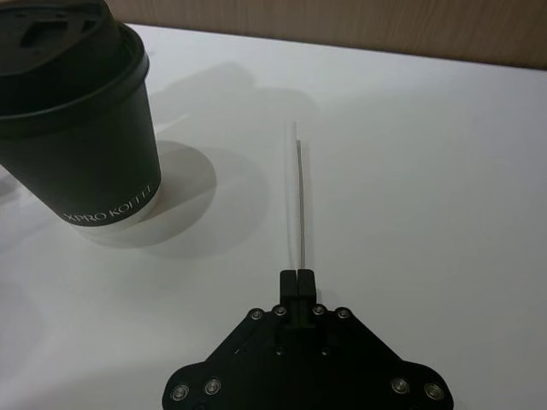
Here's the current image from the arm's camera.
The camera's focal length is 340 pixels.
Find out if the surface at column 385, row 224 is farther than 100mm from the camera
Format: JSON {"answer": true}
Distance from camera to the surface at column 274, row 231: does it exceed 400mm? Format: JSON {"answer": false}
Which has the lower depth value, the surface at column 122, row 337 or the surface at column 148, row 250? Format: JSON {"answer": "surface at column 122, row 337"}
